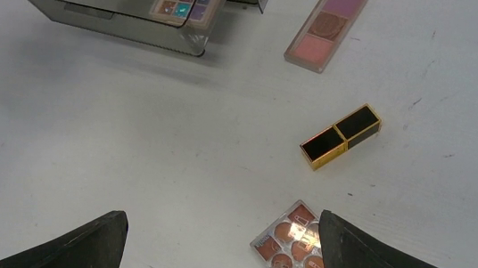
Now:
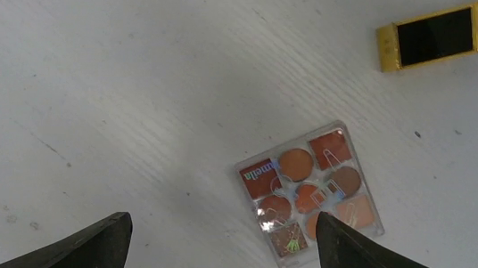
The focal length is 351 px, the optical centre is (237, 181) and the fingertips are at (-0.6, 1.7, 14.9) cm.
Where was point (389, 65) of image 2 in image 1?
[312, 165]
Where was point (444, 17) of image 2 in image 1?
[322, 134]
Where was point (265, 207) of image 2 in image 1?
[275, 263]
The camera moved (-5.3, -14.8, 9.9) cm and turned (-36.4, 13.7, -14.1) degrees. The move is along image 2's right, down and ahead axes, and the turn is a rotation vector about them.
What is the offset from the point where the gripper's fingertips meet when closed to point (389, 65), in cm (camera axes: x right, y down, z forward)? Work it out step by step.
Same point in image 1: (312, 165)
Lens distortion: small
Without the rotation = (312, 165) rotated by (36.4, -13.7, 14.1) degrees = (268, -82)
Shift in y = -82 - 65 = -147 px
Pixels from centre = -82 - 181 = -263 px
Depth = (focal length * move down - pixels from centre * move ahead) / shift = (351 * (-14.8) - (-263) * 9.9) / (-147) = (-5194.8 - (-2603.7)) / (-147) = -2591.1 / (-147) = 17.6 cm
Right of the camera = (x - centre x) * depth / focal length = (389 - 237) * 17.6 / 351 = 7.6 cm
Down from the camera = (y - centre y) * depth / focal length = (65 - 181) * 17.6 / 351 = -5.8 cm
Offset = (right, down, depth) - fingertips = (7.6, -5.8, 17.6) - (-0.6, 1.7, 14.9) = (8.2, -7.5, 2.7) cm
Between the fingers? no
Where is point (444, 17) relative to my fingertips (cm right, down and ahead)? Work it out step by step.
Same point in image 1: (322, 134)
Lens distortion: small
Without the rotation = (322, 134) rotated by (36.4, -13.7, 14.1) degrees = (293, -125)
Shift in x = 293 - 444 = -151 px
Pixels from centre = 293 - 237 = 56 px
Depth = (focal length * move right - pixels from centre * move ahead) / shift = (351 * (-5.3) - 56 * 9.9) / (-151) = (-1860.3 - 554.4) / (-151) = -2414.7 / (-151) = 16.0 cm
Right of the camera: about 9.6 cm
Down from the camera: about -7.6 cm
Offset = (right, down, depth) - fingertips = (9.6, -7.6, 16.0) - (-0.6, 1.7, 14.9) = (10.2, -9.3, 1.1) cm
Between the fingers? no
